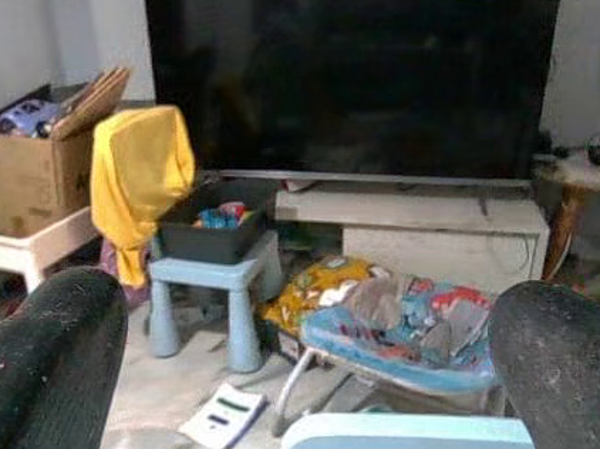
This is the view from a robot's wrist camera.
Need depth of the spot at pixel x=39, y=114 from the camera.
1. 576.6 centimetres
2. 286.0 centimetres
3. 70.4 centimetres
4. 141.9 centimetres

4

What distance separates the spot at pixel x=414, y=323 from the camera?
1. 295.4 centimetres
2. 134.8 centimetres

2

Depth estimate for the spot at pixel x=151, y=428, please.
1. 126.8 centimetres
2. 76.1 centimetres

1

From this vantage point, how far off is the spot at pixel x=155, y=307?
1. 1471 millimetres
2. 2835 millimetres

1

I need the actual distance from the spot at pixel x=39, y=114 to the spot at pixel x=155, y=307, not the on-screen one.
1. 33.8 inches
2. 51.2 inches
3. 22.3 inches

3

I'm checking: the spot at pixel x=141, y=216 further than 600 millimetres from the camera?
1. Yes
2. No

1

